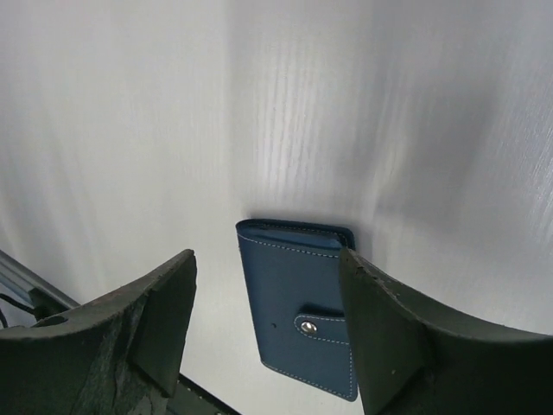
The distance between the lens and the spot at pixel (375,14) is 13.3 cm.
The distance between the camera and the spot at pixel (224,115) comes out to 19.3 cm.
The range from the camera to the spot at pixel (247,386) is 29.5 cm.
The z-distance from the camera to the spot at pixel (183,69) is 19.6 cm.
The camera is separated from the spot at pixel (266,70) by 16.8 cm.
